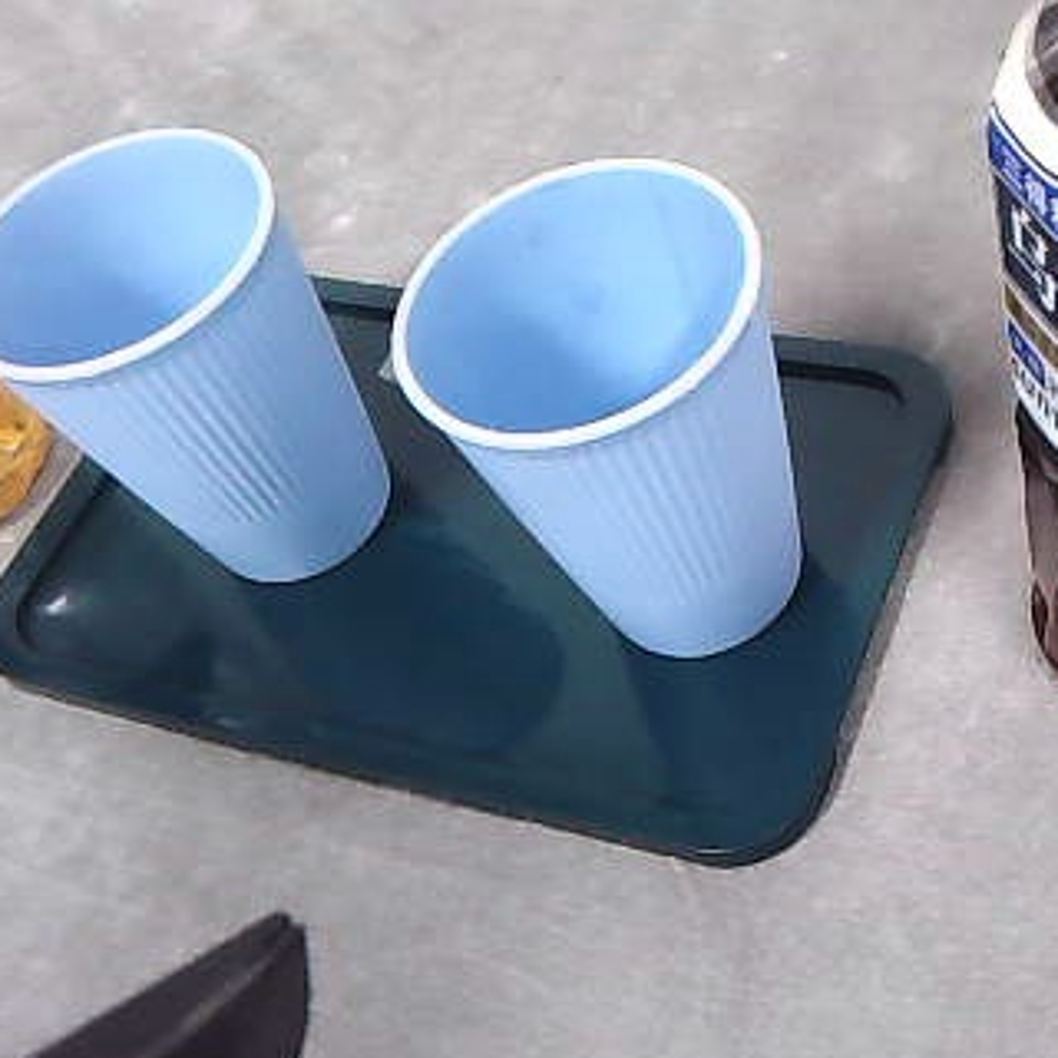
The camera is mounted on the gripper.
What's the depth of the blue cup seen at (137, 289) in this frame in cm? 40.5 cm.
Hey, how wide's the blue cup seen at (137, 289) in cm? 7.3 cm.
